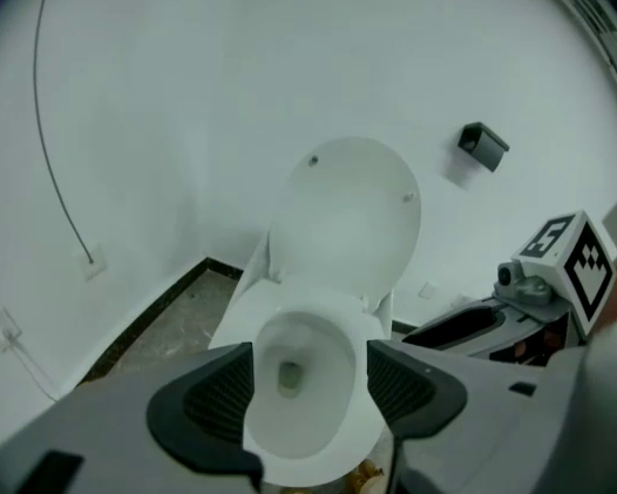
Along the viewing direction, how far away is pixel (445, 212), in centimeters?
Around 65.0 centimeters.
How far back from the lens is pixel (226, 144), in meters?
It's about 0.709 meters away.
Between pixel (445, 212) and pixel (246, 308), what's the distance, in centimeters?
Roughly 83.4 centimeters in a straight line.
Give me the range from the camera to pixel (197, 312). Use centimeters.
I'd say 72.8 centimeters.
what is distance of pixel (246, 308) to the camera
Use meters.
Depth: 0.368 meters.
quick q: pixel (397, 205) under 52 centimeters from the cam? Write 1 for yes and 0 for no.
1
